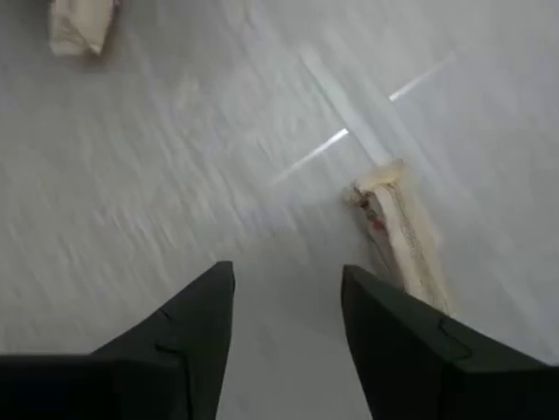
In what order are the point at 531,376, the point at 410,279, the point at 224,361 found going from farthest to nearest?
the point at 410,279 → the point at 224,361 → the point at 531,376

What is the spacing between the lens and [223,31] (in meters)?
0.184

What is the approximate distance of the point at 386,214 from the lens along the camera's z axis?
0.152 metres

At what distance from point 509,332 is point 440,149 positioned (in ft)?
0.267

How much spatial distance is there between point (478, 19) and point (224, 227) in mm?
145

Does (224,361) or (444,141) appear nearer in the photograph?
(224,361)

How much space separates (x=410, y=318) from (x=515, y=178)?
12.2 centimetres

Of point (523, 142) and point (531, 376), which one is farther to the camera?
point (523, 142)

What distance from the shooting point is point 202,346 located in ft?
0.215

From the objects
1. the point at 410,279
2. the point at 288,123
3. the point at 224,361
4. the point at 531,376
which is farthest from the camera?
the point at 288,123

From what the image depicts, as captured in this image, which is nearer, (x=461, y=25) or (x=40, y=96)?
(x=461, y=25)

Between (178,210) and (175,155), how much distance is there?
1.07 inches

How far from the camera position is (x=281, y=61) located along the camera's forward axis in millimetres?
179

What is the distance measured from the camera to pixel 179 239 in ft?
0.594

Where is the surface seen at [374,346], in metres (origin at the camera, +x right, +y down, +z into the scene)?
(0.021, 0.030, 0.085)

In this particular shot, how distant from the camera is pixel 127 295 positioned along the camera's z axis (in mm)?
183

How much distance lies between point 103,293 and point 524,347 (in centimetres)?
19.1

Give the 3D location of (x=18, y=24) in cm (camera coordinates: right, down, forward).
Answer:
(-14.4, -10.2, 19.8)

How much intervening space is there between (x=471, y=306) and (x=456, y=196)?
0.047 metres

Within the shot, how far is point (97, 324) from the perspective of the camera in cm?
18.4

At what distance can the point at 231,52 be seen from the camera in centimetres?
18.3

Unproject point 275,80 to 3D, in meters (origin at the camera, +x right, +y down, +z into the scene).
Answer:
(-0.002, -0.061, 0.179)

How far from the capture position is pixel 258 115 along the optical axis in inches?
7.07
